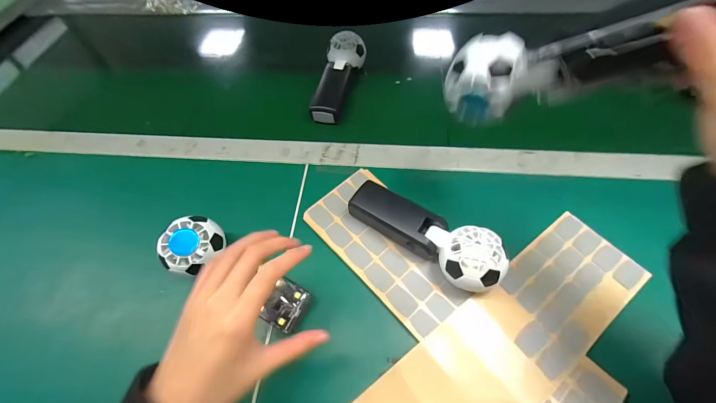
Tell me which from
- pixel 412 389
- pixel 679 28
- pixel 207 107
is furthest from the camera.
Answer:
pixel 207 107

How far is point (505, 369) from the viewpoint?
0.906 ft

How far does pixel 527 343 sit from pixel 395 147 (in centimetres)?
27.8

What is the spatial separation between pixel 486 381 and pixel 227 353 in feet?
0.739

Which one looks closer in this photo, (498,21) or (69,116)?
(498,21)

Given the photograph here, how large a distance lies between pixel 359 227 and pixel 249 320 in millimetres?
184

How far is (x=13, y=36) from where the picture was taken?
67.9 cm

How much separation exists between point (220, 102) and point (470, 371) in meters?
1.594

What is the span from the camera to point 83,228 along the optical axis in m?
0.771

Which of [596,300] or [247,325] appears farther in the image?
[596,300]

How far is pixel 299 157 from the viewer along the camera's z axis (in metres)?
0.426

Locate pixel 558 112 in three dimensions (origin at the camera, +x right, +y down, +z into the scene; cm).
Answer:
(23.1, -10.2, 34.8)

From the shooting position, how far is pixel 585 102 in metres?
0.322

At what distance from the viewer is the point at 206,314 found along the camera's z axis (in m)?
0.201

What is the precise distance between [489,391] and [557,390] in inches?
2.24

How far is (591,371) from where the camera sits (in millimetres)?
270

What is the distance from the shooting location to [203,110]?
4.558 feet

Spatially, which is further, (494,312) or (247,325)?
(494,312)

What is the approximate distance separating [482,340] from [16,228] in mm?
910

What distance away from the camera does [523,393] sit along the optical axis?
10.42 inches

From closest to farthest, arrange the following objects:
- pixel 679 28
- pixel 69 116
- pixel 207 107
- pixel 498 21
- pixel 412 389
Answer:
pixel 679 28 → pixel 412 389 → pixel 498 21 → pixel 69 116 → pixel 207 107

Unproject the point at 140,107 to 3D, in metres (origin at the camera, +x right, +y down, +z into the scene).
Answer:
(-0.838, -0.361, 1.162)

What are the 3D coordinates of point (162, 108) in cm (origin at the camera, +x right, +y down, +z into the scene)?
(-80.8, -38.6, 124.7)
